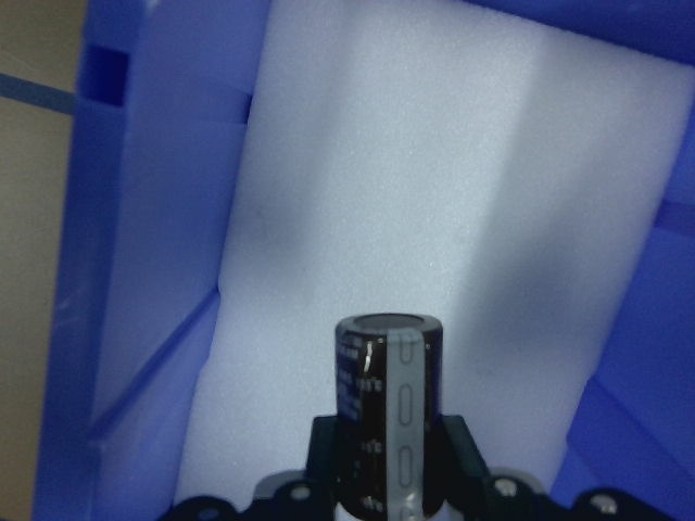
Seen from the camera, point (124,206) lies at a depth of 14.2 centimeters.
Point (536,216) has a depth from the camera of 24.6 centimeters.
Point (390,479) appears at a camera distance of 12.5 centimeters.
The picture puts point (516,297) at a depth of 25.7 centimeters.
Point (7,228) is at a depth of 24.6 centimeters.
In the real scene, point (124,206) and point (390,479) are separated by 10.3 centimeters, point to point.
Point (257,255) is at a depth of 25.0 centimeters.
